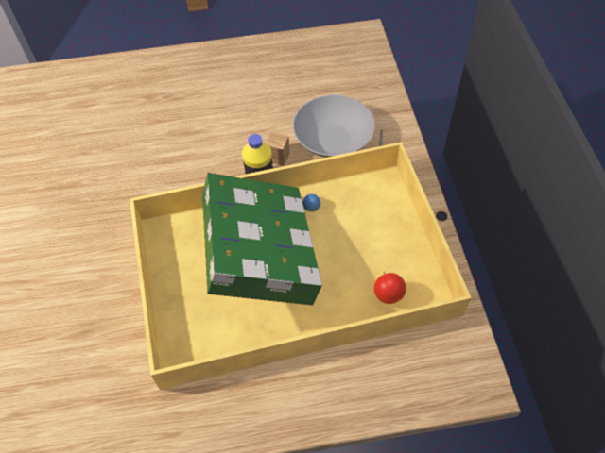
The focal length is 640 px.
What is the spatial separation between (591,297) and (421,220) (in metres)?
0.419

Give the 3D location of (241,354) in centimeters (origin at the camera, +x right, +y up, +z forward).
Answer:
(-10.9, -23.0, 114.1)

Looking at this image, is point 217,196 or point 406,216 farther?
point 406,216

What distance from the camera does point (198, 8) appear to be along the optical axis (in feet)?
9.180

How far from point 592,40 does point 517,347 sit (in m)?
1.477

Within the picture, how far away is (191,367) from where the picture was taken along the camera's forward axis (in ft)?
3.723

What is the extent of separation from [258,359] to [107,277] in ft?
1.245

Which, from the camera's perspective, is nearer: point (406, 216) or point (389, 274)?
point (389, 274)

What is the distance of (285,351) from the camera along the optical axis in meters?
1.178

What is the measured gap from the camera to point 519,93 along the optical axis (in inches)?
63.32

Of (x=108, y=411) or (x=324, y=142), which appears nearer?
(x=108, y=411)

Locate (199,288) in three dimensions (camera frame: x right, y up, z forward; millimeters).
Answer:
(-209, -126, 1296)

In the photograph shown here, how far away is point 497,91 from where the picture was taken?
5.713 ft

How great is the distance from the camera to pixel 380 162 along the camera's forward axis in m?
1.437

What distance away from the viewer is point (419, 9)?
109.27 inches

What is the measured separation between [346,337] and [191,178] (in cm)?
53.4

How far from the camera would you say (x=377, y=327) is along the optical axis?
119.1cm
